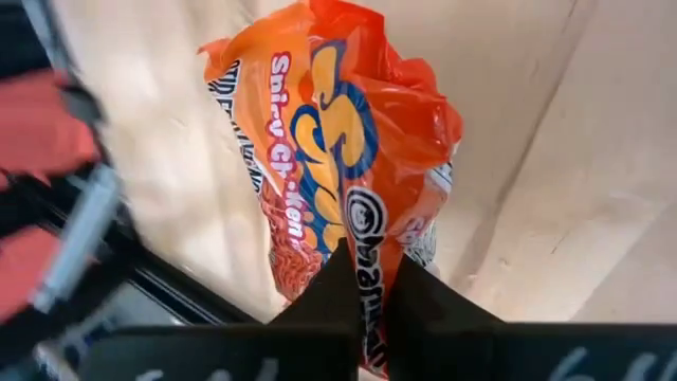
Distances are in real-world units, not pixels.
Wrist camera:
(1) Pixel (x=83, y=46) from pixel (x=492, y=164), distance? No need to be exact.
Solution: roughly 12 inches
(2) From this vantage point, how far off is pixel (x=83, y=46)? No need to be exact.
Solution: 10 inches from the camera.
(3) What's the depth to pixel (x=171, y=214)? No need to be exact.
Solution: The camera is 12 inches from pixel (x=171, y=214).
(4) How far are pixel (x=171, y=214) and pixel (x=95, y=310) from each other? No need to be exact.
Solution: approx 7 inches
